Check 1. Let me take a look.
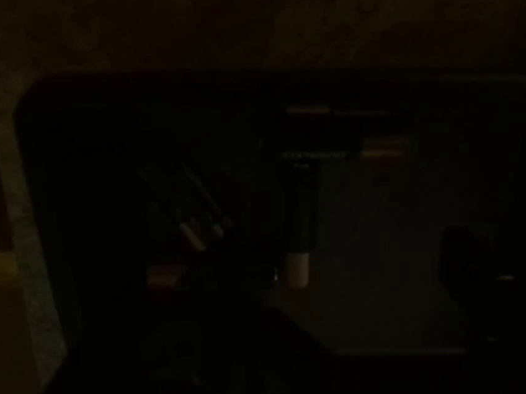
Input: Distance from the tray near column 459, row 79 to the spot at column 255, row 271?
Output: 9.8 centimeters
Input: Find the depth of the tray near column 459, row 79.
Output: 10.5 centimeters
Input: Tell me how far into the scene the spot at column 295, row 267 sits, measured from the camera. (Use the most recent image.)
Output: 16.5 centimeters
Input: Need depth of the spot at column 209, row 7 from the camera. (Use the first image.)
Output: 14.1 centimeters
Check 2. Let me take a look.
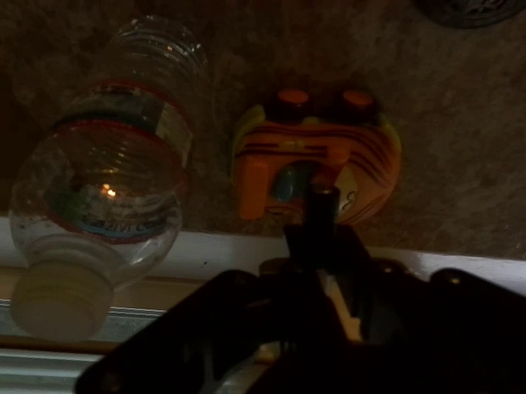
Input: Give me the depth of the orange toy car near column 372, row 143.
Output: 25.7 centimeters
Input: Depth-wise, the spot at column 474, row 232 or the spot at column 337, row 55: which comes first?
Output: the spot at column 337, row 55
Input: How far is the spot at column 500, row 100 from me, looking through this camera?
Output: 29.0 centimeters
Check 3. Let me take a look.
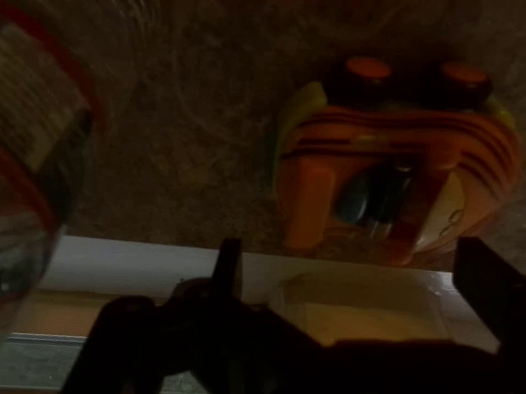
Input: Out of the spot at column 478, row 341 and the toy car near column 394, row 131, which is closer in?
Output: the toy car near column 394, row 131
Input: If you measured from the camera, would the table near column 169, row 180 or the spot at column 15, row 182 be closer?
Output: the spot at column 15, row 182
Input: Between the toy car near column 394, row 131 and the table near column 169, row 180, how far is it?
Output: 13.5 centimeters
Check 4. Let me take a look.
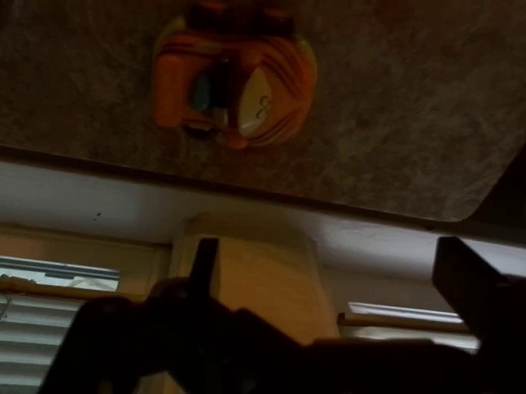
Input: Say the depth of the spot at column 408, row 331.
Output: 52.4 centimeters
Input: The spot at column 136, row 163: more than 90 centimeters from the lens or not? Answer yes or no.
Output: no
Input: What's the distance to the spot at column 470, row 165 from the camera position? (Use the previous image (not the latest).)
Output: 16.2 centimeters
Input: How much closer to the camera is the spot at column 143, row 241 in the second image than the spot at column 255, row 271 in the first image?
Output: 2.8 centimeters
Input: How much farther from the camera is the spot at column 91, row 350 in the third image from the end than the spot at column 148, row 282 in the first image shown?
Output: 22.0 centimeters
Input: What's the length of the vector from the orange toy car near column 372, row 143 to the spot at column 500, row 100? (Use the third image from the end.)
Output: 10.9 centimeters
